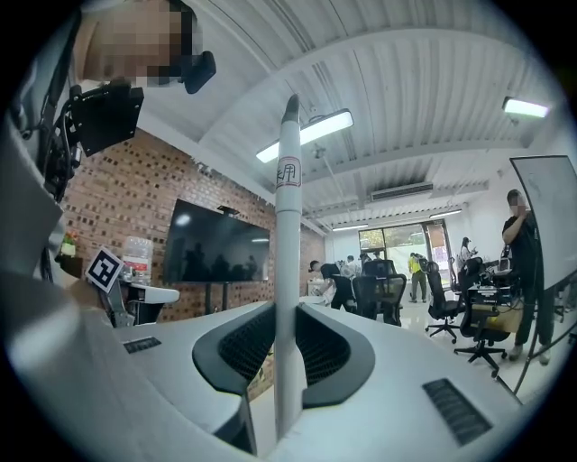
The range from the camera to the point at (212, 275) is 1.33 m.
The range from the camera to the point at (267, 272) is 2.04 m.
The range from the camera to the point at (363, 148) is 2.07 m.
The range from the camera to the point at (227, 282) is 1.47 m.
